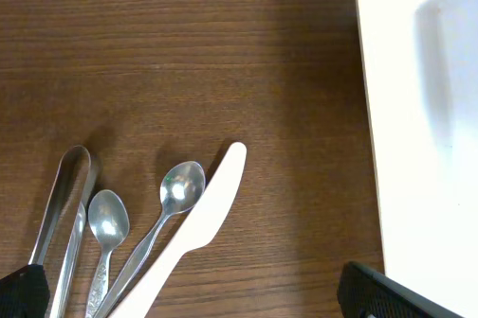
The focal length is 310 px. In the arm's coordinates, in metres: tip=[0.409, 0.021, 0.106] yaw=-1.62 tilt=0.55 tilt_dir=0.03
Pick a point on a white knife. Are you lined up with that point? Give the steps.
White knife: pixel (197, 231)
Where the gripper would land: (201, 237)
Gap right in the picture ~ -0.002 m
Gap up in the picture ~ 0.004 m
Picture right, in the arm's axes = (cos(yaw), sin(yaw)) = (cos(-1.62), sin(-1.62)) = (-0.049, -0.999)
Picture up, in the arm's axes = (-sin(yaw), cos(yaw)) = (0.999, -0.049)
Move = gap right * picture right + gap up * picture up = -0.002 * (-0.049, -0.999) + 0.004 * (0.999, -0.049) = (0.004, 0.002) m
Target = tip + move = (0.409, 0.021) + (0.004, 0.002) = (0.413, 0.023) m
Length of the move = sqrt(0.004**2 + 0.002**2) = 0.004 m
Lined up (within 0.02 m)? 0.004 < 0.02, so yes
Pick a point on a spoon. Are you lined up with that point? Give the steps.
Spoon: pixel (182, 185)
Where the gripper would land: (201, 237)
Gap right in the picture ~ -0.012 m
Gap up in the picture ~ 0.034 m
Picture right, in the arm's axes = (cos(yaw), sin(yaw)) = (cos(-1.62), sin(-1.62)) = (-0.049, -0.999)
Picture up, in the arm's axes = (-sin(yaw), cos(yaw)) = (0.999, -0.049)
Move = gap right * picture right + gap up * picture up = -0.012 * (-0.049, -0.999) + 0.034 * (0.999, -0.049) = (0.035, 0.010) m
Target = tip + move = (0.409, 0.021) + (0.035, 0.010) = (0.444, 0.031) m
Length of the move = sqrt(0.035**2 + 0.010**2) = 0.036 m
Lined up (within 0.02 m)? 0.036 >= 0.02, so no
